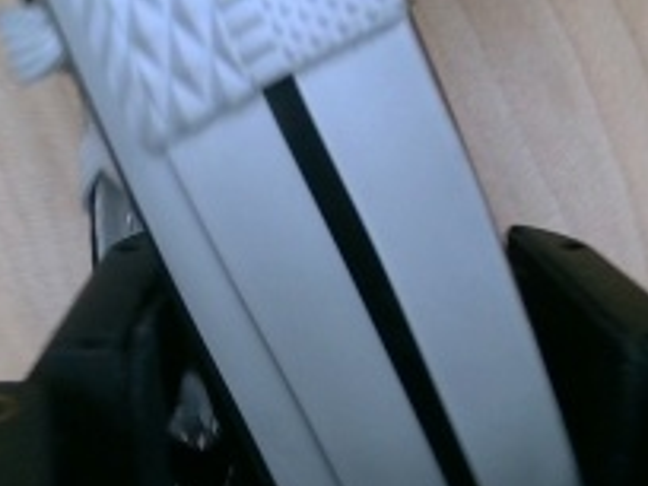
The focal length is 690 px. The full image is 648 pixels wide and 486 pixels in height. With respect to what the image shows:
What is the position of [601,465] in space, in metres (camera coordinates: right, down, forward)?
(0.030, 0.024, 0.078)

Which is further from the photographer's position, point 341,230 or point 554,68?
point 554,68

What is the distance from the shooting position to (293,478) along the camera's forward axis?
0.244 feet

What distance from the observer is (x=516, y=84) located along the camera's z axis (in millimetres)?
157

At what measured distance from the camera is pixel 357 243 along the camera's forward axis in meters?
0.071

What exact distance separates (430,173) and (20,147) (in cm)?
10.2

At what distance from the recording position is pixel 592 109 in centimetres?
16.0

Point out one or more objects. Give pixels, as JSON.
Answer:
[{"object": "black-and-white canvas sneaker", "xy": [312, 163]}]

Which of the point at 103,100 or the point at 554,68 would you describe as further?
the point at 554,68

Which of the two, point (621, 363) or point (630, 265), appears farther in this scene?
point (630, 265)

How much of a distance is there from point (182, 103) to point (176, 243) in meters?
0.017

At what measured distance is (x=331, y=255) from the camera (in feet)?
0.233

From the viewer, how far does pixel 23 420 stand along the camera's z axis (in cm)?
6.2

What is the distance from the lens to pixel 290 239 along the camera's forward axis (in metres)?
0.070

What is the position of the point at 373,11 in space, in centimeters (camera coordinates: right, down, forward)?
(0.6, -2.8, 8.3)

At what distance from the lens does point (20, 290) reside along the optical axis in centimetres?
14.3
